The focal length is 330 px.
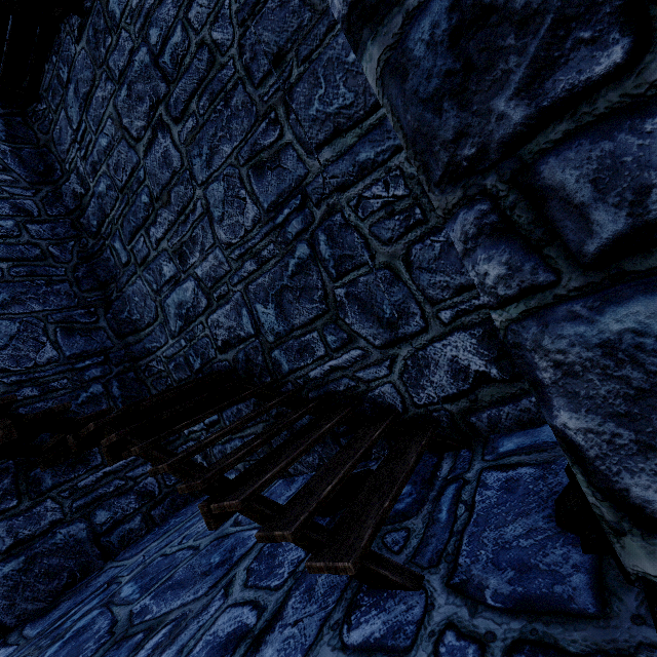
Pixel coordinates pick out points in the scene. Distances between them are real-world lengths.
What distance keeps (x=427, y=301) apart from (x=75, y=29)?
21.3 ft

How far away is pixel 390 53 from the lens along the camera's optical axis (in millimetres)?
1194

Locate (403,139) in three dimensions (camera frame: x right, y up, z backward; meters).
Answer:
(0.30, 0.74, -1.29)

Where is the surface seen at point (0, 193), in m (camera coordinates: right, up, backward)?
(-5.31, 2.19, -5.32)

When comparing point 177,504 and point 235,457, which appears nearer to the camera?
point 235,457

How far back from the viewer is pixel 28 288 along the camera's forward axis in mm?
5082

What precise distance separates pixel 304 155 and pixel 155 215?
268 centimetres

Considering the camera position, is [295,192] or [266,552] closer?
[266,552]

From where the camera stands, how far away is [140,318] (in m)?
5.51

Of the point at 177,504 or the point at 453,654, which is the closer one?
the point at 453,654

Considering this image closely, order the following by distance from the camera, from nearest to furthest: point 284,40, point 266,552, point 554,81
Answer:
point 554,81 → point 266,552 → point 284,40

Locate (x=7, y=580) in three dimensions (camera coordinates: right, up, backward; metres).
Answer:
(-3.72, -2.92, -3.81)

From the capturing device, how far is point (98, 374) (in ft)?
17.4

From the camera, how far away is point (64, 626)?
3.17 metres

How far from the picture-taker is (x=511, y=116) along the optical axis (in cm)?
103

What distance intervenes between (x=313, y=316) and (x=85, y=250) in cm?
486

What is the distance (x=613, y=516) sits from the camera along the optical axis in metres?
1.14

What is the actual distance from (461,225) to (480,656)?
1.60 meters

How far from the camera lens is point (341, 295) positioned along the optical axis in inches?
132

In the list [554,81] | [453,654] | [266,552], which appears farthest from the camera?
[266,552]

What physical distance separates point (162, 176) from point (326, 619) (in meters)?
5.05

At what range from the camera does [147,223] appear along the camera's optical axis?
4.86 m

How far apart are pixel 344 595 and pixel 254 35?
4724mm
